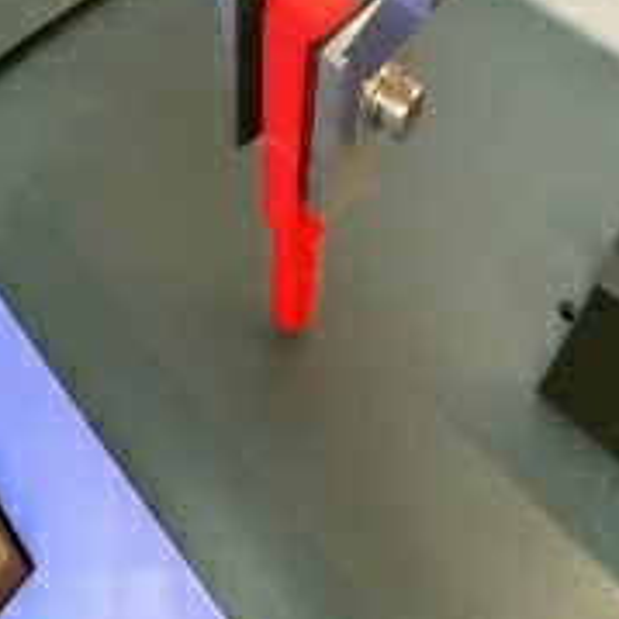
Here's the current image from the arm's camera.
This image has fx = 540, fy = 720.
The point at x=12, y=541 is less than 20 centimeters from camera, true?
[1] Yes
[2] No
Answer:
1
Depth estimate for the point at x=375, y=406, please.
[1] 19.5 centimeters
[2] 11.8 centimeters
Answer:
1
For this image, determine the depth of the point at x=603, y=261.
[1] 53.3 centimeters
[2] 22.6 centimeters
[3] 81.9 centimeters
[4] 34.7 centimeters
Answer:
2
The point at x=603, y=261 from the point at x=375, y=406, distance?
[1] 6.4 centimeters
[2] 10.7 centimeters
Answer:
2
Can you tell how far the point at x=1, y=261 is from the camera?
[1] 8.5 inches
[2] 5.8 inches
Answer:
1
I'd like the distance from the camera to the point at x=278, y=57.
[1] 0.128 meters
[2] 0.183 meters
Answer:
1
